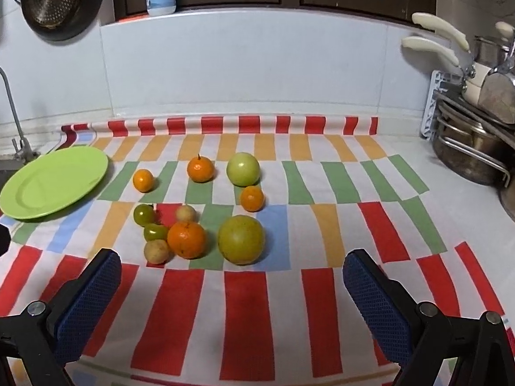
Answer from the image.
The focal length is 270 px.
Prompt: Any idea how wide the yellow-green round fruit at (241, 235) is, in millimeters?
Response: 46 mm or so.

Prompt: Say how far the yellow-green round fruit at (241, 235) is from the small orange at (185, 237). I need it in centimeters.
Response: Somewhere around 5.8 cm.

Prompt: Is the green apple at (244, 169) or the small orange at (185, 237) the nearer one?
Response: The closer one is the small orange.

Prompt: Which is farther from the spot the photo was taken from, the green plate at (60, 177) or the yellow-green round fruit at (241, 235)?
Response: Probably the green plate.

